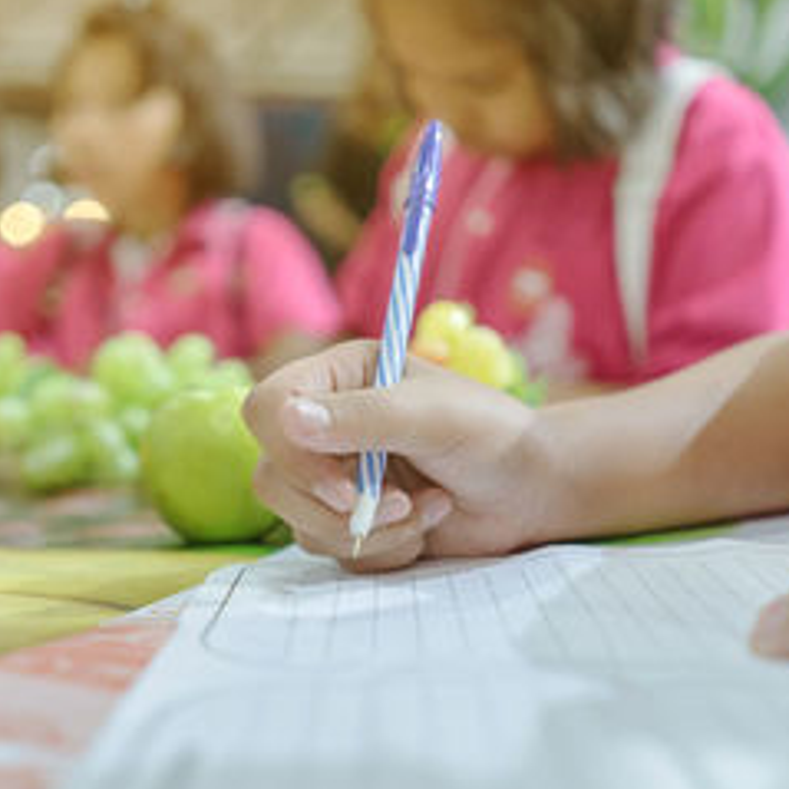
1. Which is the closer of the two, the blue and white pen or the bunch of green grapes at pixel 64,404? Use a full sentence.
Between the blue and white pen and the bunch of green grapes at pixel 64,404, the one more in the foreground is the blue and white pen.
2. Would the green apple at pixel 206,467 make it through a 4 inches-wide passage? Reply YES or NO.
YES
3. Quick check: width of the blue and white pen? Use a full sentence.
The blue and white pen has a width of 0.3 inches.
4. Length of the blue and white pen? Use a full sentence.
Physically, the blue and white pen is about 5.8 inches in length.
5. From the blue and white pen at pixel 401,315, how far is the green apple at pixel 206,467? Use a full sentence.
The green apple at pixel 206,467 lies at a distance from the blue and white pen at pixel 401,315 of about 6.9 inches.
